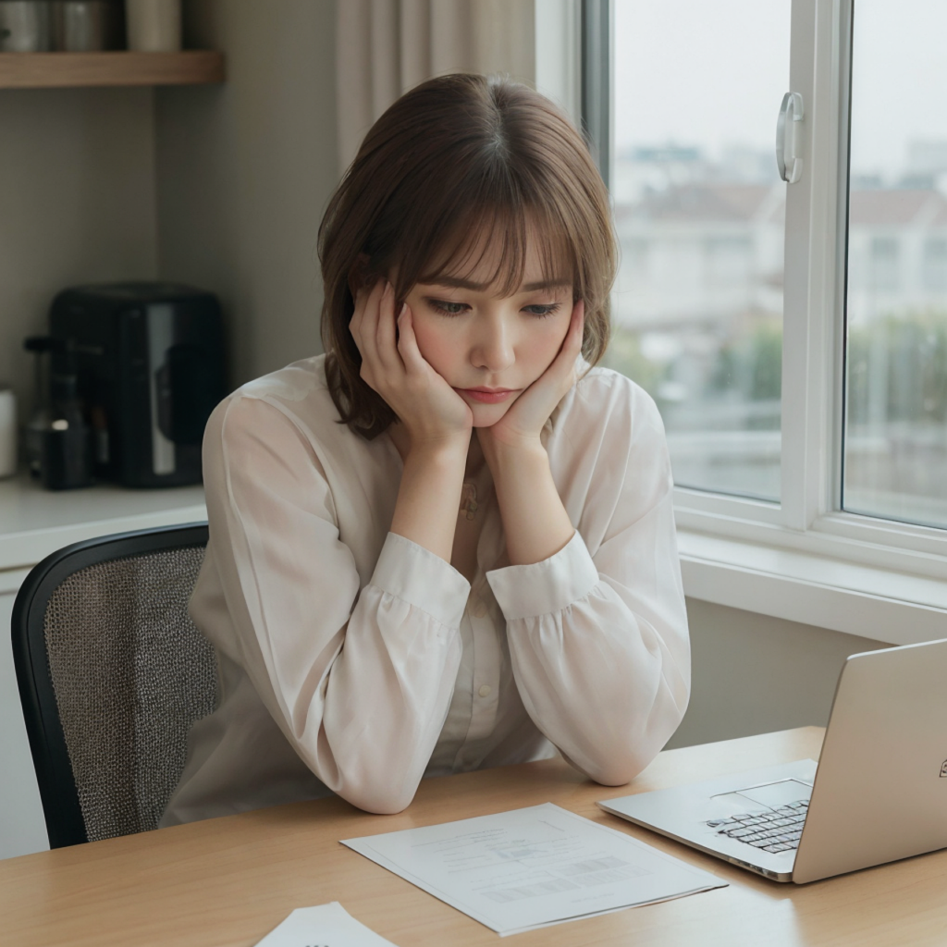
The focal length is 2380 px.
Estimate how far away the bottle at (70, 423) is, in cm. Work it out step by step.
Opposite edges: (58, 340), (57, 489)
Real span ~ 21.8 cm
Span in the image = sqrt((58 - 57)**2 + (489 - 340)**2) = 149 px
Depth = focal length * real span / span in the image = 2380 * 21.8 / 149 = 348.2 cm
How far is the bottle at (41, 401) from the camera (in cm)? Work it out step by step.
Opposite edges: (37, 335), (37, 478)
Real span ~ 21.3 cm
Span in the image = 478 - 335 = 143 px
Depth = focal length * real span / span in the image = 2380 * 21.3 / 143 = 354.5 cm
